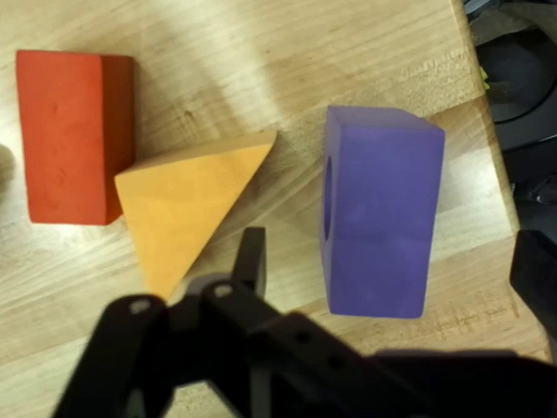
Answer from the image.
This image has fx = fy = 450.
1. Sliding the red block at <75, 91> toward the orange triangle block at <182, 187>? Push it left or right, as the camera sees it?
Right
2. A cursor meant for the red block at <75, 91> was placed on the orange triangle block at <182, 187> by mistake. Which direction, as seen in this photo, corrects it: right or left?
Left
